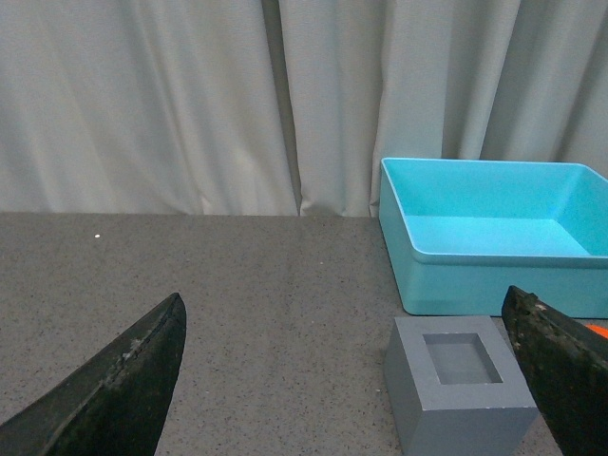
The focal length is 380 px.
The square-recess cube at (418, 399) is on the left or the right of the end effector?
Horizontally, the square-recess cube is offset from the gripper to the right.
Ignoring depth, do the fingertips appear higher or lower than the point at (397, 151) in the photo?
In the photo, the fingertips appear lower than the point at (397, 151).
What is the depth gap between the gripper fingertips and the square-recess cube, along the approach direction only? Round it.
The approach-axis offset between the TCP and the square-recess cube is 10 centimeters.
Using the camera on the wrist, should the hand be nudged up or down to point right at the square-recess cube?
Aiming the end effector at the square-recess cube requires, in the camera image, a move down.
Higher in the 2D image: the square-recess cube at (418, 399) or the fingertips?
The fingertips are higher in the 2D image.
